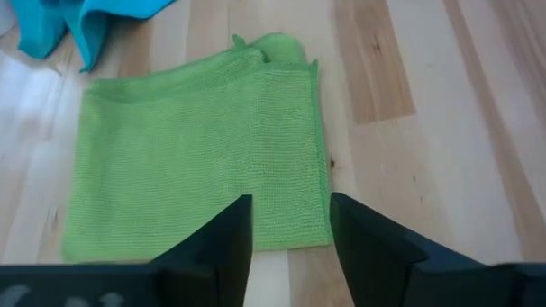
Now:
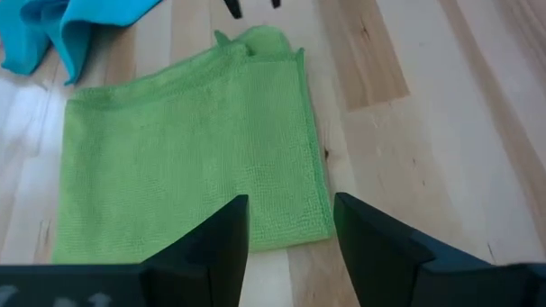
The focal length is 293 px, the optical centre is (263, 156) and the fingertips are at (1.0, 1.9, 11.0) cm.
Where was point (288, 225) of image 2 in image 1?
[291, 230]
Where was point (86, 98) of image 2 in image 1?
[100, 89]
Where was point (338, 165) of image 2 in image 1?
[342, 175]
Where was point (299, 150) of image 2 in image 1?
[306, 159]
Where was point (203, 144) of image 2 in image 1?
[214, 144]
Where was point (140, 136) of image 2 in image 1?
[153, 131]
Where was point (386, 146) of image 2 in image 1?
[390, 163]
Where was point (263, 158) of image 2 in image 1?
[272, 164]
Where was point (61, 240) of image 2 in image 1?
[70, 228]
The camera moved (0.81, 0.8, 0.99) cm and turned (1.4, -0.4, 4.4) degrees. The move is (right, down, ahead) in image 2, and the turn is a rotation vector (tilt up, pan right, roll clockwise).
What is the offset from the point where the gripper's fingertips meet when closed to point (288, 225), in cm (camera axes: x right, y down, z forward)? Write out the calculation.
Same point in image 1: (291, 230)
Lens distortion: small
Corrected for the turn = (291, 230) rotated by (-1.4, 0.4, -4.4) degrees = (299, 235)
Disparity in x = 299 - 288 = 11 px
Pixels from centre = 299 - 263 = 36 px
Depth = (focal length * move right - pixels from centre * move ahead) / disparity = (293 * 0.81 - 36 * 0.99) / 11 = (237.33 - 35.64) / 11 = 201.69 / 11 = 18.3 cm
Right of the camera = (x - centre x) * depth / focal length = (288 - 263) * 18.3 / 293 = 1.6 cm
Down from the camera = (y - centre y) * depth / focal length = (225 - 156) * 18.3 / 293 = 4.3 cm
From the fingertips = (right, down, depth) - fingertips = (1.6, 4.3, 18.3) - (1.0, 1.9, 11.0) = (0.6, 2.4, 7.3) cm
Between the fingers? no
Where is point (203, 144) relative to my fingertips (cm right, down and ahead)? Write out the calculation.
Same point in image 1: (214, 144)
Lens distortion: small
Corrected for the turn = (214, 144) rotated by (-1.4, 0.4, -4.4) degrees = (216, 155)
Disparity in x = 216 - 203 = 13 px
Pixels from centre = 216 - 263 = -47 px
Depth = (focal length * move right - pixels from centre * move ahead) / disparity = (293 * 0.81 - (-47) * 0.99) / 13 = (237.33 - (-46.53)) / 13 = 283.86 / 13 = 21.8 cm
Right of the camera = (x - centre x) * depth / focal length = (203 - 263) * 21.8 / 293 = -4.5 cm
Down from the camera = (y - centre y) * depth / focal length = (144 - 156) * 21.8 / 293 = -0.9 cm
From the fingertips = (right, down, depth) - fingertips = (-4.5, -0.9, 21.8) - (1.0, 1.9, 11.0) = (-5.5, -2.8, 10.8) cm
Between the fingers? no
